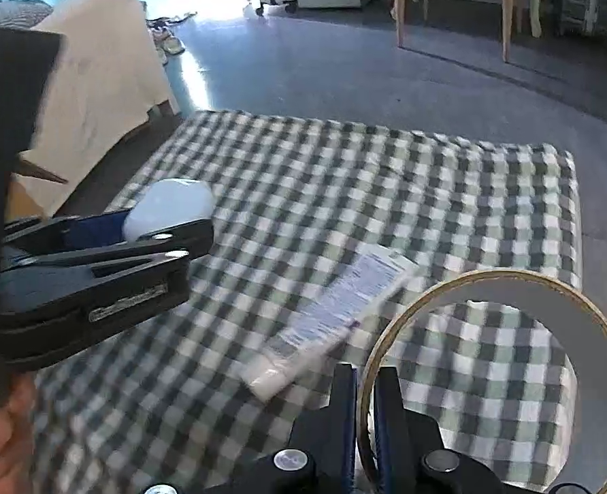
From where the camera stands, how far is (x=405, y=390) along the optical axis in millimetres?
193

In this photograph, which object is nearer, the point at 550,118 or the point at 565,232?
the point at 565,232

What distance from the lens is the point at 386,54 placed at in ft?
5.197

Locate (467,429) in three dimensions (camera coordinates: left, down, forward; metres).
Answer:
(-0.074, 0.085, 0.170)

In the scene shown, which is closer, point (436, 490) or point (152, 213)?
point (436, 490)

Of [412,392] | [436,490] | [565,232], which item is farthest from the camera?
[565,232]

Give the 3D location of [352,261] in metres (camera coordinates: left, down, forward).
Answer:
(-0.029, 0.009, 0.253)

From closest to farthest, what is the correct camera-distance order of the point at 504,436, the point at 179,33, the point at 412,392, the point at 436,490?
1. the point at 436,490
2. the point at 504,436
3. the point at 412,392
4. the point at 179,33

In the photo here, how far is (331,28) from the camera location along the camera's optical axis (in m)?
1.897

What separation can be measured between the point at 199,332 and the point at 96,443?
9.2 centimetres

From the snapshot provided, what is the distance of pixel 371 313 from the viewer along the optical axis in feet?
0.725

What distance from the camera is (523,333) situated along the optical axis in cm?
19.2

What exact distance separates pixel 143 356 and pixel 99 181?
4.208 feet

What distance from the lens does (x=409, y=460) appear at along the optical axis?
73mm

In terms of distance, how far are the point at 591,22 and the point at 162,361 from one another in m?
2.100

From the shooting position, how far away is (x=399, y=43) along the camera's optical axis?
1624mm

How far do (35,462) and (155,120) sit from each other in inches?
60.73

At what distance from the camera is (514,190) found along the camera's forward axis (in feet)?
0.846

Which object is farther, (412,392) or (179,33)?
(179,33)

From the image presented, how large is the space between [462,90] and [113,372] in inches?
54.96

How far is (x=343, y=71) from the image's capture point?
1.536 m

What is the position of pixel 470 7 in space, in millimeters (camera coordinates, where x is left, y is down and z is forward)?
(-842, -1299, 1858)

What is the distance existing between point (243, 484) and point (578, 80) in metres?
1.736
